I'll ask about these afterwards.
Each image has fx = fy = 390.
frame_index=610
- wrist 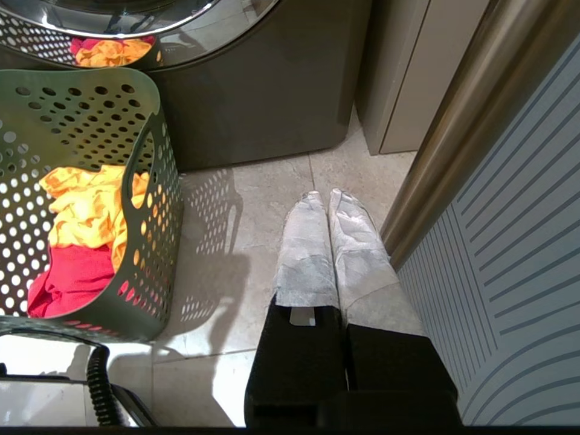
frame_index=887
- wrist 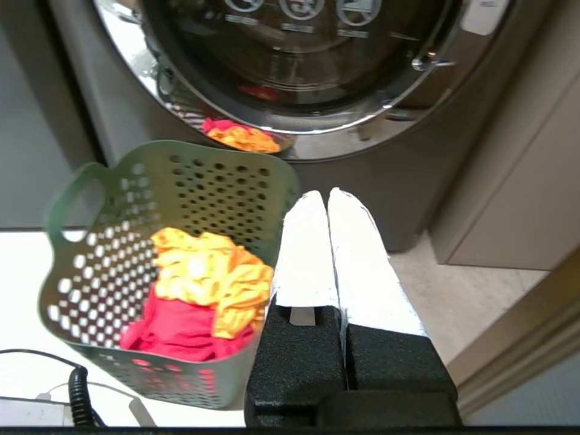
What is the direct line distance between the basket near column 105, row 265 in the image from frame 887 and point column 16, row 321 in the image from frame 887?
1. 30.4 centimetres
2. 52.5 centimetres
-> 1
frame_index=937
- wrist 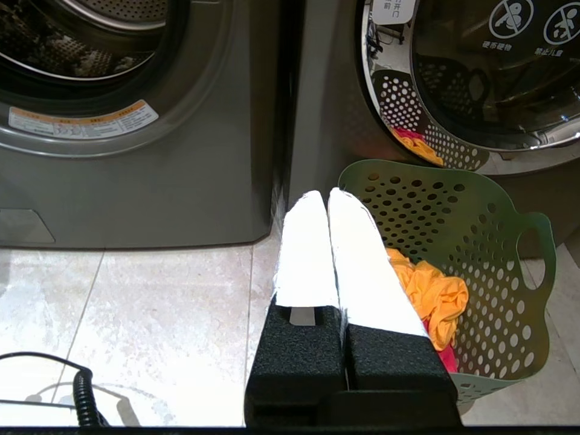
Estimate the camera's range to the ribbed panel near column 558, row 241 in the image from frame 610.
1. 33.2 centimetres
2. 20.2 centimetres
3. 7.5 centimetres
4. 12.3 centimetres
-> 2
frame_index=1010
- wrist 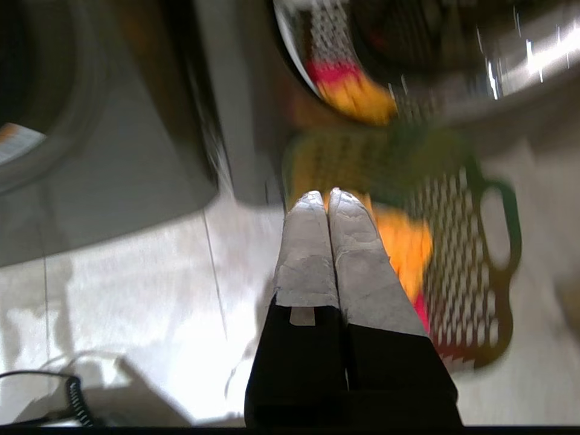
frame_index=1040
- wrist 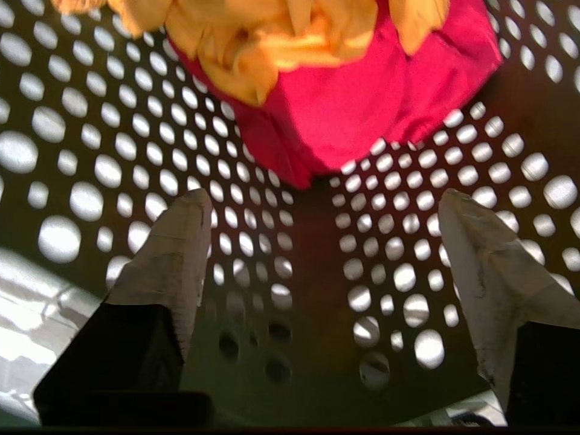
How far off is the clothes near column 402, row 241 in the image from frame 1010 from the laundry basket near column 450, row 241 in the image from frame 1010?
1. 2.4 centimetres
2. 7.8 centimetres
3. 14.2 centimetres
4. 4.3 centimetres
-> 2
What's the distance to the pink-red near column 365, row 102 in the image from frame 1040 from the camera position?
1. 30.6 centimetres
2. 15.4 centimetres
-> 1
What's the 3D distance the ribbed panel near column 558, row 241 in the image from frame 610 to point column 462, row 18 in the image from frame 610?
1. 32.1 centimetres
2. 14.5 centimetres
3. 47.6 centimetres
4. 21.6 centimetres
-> 3
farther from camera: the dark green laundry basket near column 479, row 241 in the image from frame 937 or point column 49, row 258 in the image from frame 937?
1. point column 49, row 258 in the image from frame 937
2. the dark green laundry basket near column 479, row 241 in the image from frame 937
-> 1
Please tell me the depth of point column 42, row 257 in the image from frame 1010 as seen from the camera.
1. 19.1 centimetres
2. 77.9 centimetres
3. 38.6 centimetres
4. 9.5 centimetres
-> 2
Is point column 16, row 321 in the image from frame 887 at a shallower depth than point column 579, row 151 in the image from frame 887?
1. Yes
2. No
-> 2
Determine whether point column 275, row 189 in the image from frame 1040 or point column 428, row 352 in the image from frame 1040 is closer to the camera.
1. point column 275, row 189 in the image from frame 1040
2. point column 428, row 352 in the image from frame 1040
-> 2
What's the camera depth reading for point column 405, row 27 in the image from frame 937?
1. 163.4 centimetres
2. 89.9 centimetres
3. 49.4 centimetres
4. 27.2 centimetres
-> 3
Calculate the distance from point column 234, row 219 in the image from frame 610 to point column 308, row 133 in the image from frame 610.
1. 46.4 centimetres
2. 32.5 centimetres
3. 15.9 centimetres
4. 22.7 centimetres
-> 4
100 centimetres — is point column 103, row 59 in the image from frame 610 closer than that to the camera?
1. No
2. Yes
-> 2
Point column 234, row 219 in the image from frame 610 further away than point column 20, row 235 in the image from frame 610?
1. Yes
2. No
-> 1
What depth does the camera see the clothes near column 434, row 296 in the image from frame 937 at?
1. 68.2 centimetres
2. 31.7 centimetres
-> 1
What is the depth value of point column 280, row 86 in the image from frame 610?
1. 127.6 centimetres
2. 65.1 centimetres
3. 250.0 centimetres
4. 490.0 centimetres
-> 2
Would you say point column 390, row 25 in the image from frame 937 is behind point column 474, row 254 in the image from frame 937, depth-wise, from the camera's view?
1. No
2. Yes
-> 1
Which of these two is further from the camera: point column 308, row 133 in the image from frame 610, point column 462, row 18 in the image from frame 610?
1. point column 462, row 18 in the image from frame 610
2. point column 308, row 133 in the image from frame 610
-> 2
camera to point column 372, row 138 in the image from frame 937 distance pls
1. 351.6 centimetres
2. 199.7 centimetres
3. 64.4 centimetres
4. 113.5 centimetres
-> 3
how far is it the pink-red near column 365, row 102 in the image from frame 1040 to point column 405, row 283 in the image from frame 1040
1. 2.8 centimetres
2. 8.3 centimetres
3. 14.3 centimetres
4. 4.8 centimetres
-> 3
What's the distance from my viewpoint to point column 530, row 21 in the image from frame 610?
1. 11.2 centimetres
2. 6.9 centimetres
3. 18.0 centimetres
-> 3
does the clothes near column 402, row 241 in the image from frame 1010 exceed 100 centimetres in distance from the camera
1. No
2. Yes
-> 1
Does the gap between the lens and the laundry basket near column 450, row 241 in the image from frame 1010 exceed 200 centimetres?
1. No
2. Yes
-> 1
